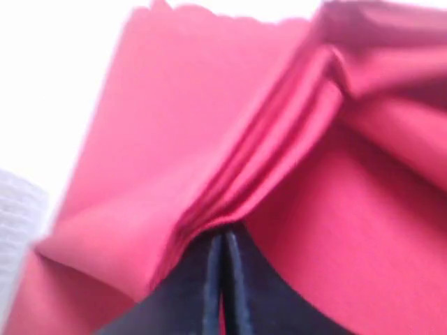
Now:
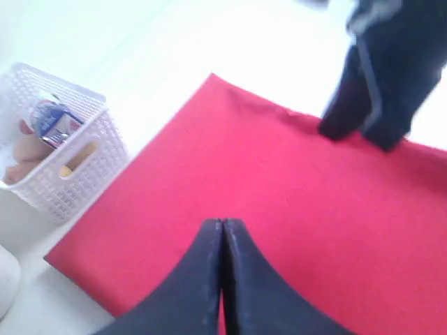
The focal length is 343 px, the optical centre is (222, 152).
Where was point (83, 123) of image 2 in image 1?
out of view
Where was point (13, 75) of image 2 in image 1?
out of view
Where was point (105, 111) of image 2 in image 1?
out of view
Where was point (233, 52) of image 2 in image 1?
out of view
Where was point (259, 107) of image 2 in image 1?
[254, 38]
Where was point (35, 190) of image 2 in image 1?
out of view
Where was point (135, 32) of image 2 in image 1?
out of view
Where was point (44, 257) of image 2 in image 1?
out of view
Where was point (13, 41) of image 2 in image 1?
out of view
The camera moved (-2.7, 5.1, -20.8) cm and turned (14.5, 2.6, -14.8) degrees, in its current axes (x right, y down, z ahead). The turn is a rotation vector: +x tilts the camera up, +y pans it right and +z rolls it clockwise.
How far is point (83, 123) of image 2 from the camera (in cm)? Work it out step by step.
In image 1: out of view, so can't triangulate
Depth ≈ 41.2 cm
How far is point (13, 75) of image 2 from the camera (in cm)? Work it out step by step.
In image 1: out of view, so can't triangulate
Depth ≈ 48.7 cm
